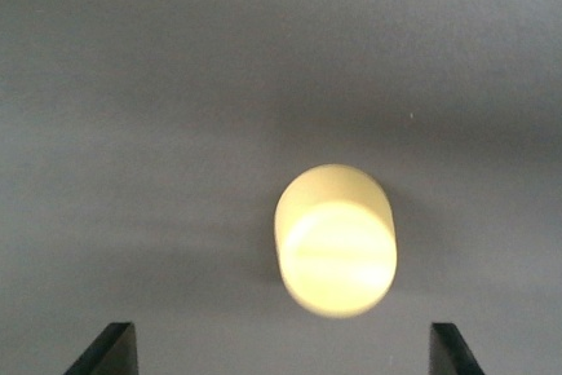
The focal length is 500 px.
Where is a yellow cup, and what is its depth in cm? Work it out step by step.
Position in the image: (332, 221)
Endpoints: (277, 249), (394, 232)
Size in the image = sqrt((394 - 277)^2 + (249 - 232)^2) = 118 px
Real size ≈ 5.8 cm
Depth = focal length * real size / size in the image = 500 * 5.8 / 118 = 24.6 cm
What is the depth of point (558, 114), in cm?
31.6
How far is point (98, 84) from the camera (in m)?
0.318
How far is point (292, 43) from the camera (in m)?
0.314
